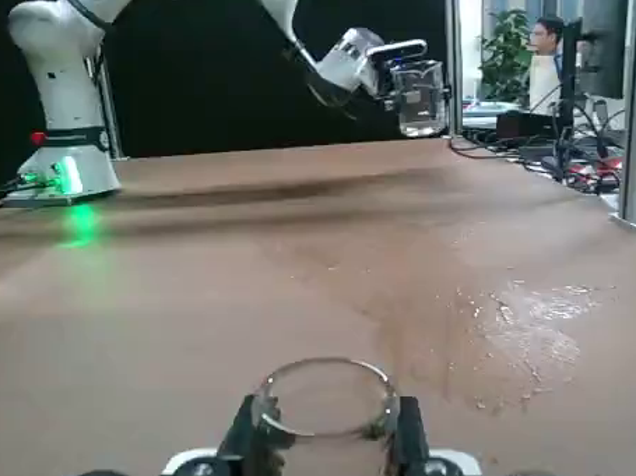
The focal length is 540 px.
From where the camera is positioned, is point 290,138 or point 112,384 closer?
point 112,384

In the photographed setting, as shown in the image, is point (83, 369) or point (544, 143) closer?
point (83, 369)

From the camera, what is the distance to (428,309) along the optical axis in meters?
0.52

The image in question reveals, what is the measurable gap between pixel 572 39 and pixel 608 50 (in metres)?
0.17

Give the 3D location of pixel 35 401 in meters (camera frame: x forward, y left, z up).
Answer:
(0.421, 0.209, -0.122)

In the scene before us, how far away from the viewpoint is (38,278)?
708 mm

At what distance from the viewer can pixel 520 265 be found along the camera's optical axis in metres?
0.61

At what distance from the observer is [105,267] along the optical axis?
0.73 meters

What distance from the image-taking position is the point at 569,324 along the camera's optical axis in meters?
0.46

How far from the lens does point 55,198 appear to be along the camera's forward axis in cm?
115.8

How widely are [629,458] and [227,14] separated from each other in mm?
1710

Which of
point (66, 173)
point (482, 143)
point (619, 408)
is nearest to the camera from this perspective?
point (619, 408)

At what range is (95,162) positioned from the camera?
119.8 cm

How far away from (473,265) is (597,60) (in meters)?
1.14

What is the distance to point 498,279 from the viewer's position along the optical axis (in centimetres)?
57.0

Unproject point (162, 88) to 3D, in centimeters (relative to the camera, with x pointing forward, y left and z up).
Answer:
(180.2, 50.2, 48.8)

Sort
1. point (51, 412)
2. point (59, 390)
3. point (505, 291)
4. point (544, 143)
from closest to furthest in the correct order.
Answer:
point (51, 412), point (59, 390), point (505, 291), point (544, 143)

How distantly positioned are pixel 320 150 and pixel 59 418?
56.79 inches

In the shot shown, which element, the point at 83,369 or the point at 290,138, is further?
the point at 290,138

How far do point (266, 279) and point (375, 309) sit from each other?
157mm

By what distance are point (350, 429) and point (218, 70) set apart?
177.8cm

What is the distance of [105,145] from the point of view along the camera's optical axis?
1225 mm

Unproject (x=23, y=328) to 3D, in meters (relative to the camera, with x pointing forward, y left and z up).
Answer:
(0.555, 0.288, -0.089)
